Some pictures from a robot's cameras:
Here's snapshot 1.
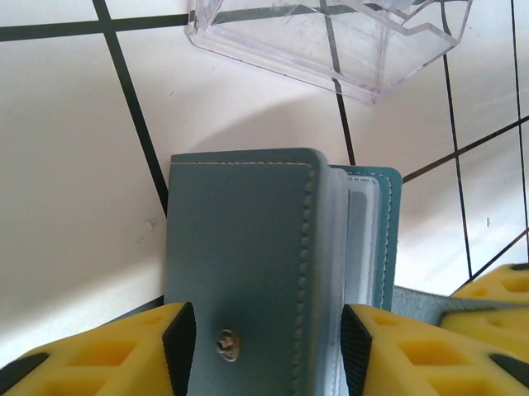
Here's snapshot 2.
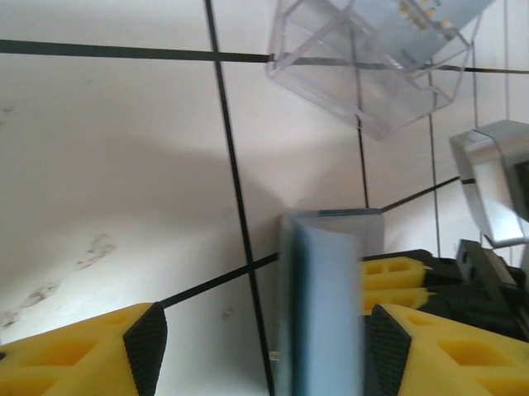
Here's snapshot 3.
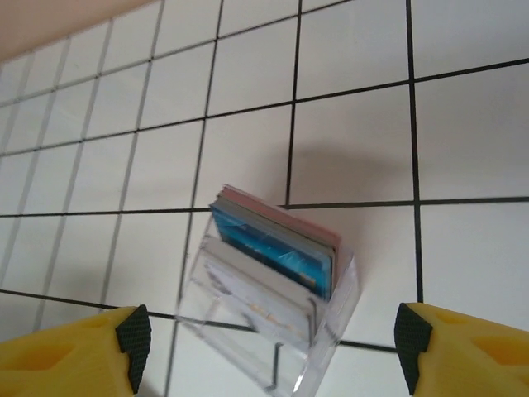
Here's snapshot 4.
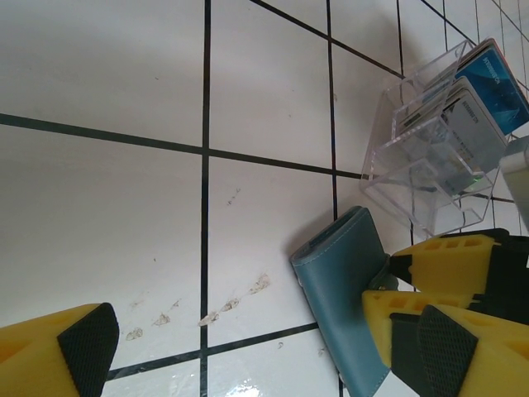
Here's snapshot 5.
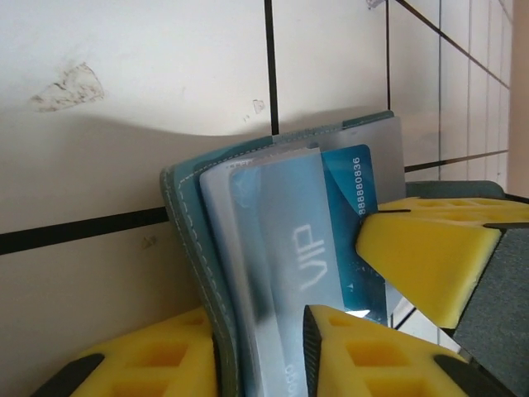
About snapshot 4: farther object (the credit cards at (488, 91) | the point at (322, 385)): the credit cards at (488, 91)
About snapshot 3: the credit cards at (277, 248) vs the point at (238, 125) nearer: the credit cards at (277, 248)
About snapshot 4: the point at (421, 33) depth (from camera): 13.1 in
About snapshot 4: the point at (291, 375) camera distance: 7.5 in
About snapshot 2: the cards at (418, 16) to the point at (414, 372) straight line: 7.1 in
